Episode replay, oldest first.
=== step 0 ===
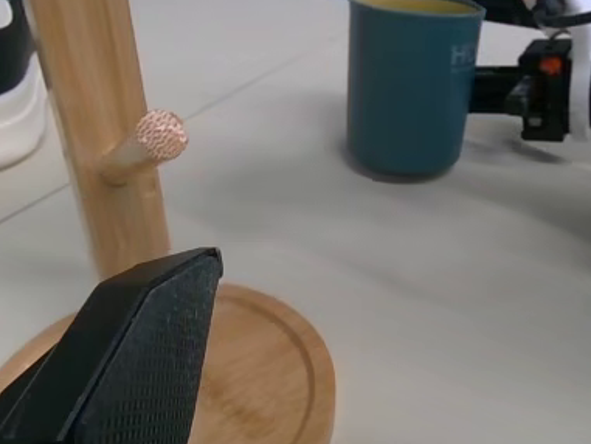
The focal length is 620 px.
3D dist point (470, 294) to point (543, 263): 5.1 centimeters.
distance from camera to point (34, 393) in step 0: 6.5 centimeters.
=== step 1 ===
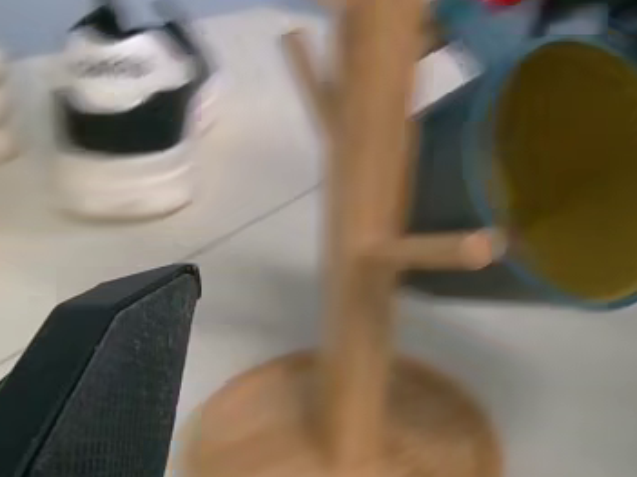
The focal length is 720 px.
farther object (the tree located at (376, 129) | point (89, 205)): Point (89, 205).
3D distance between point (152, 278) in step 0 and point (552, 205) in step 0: 32.2 centimeters.
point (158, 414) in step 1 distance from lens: 8.7 centimeters.
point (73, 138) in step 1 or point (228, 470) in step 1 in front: Point (228, 470) in step 1.
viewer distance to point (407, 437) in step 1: 29.0 centimeters.
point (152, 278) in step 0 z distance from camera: 8.1 centimeters.
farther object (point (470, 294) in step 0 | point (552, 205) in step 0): Point (552, 205) in step 0.
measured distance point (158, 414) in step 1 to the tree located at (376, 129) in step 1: 13.6 centimeters.
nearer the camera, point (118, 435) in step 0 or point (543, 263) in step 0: Point (118, 435) in step 0.
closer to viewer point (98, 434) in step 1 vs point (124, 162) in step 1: Point (98, 434) in step 1.
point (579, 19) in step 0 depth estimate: 34.2 centimeters.
